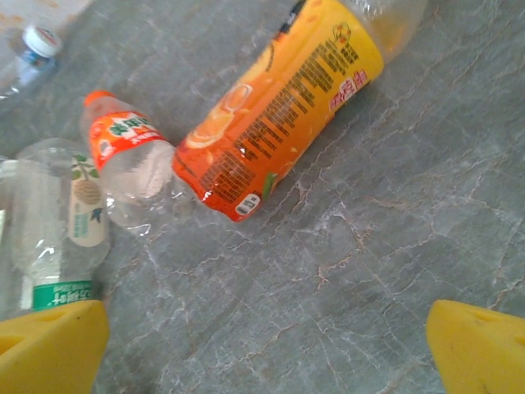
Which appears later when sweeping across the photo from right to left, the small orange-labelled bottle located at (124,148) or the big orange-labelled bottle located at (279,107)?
The small orange-labelled bottle

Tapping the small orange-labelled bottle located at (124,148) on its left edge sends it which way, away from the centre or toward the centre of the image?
Toward the centre

